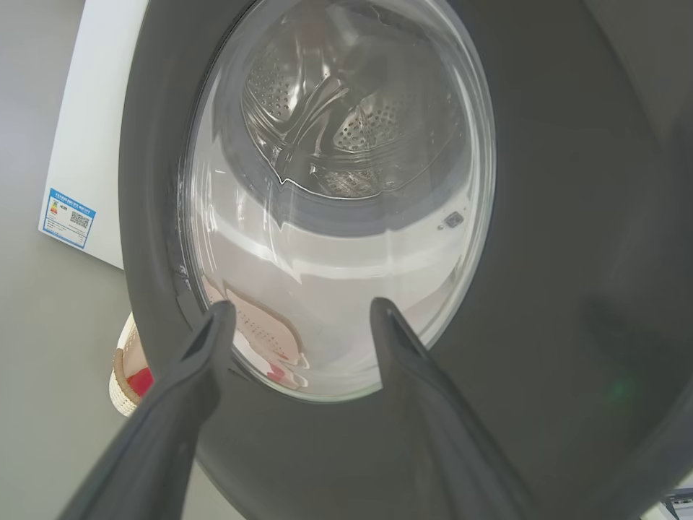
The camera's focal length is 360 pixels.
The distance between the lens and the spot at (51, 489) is 398 millimetres.
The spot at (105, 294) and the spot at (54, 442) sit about 242 millimetres from each other.
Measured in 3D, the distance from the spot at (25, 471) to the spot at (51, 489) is 41 millimetres.
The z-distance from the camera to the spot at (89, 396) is 489 millimetres.
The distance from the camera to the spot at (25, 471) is 391 millimetres.
